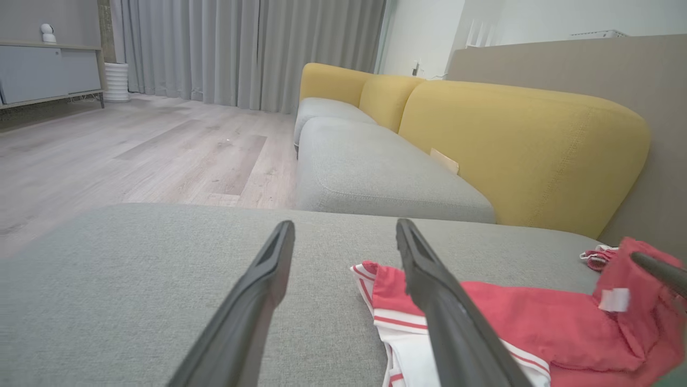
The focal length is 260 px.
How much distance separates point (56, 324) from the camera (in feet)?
0.678

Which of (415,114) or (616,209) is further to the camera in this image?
(415,114)

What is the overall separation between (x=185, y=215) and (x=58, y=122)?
2.300 metres

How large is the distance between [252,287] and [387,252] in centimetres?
30.9

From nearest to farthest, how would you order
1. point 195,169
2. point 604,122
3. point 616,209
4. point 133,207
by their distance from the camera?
point 133,207
point 604,122
point 616,209
point 195,169

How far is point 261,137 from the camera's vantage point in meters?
2.255

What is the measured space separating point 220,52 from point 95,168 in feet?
8.297

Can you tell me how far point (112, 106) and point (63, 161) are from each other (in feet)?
5.089

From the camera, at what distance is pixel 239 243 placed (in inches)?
13.38

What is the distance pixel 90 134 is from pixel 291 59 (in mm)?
2373

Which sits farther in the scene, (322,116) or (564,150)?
(322,116)

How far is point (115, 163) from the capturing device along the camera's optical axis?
133.1 cm

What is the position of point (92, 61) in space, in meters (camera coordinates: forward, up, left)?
(2.015, 1.166, 2.041)

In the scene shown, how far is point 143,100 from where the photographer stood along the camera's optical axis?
2.801 meters

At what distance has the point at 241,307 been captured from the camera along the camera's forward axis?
0.068 m

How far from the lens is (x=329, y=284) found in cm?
29.5

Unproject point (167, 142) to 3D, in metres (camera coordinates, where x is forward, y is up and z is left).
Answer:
(1.757, 0.427, 1.198)

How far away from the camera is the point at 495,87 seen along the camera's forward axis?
98.6 cm

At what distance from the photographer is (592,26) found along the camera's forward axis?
3.599 feet

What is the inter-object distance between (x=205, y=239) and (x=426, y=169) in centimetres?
71.6

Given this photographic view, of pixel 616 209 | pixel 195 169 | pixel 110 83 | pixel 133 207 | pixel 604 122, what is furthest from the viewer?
pixel 110 83

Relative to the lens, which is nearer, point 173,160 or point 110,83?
point 173,160

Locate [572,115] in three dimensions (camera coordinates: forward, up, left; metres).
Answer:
(0.643, 0.228, -0.584)
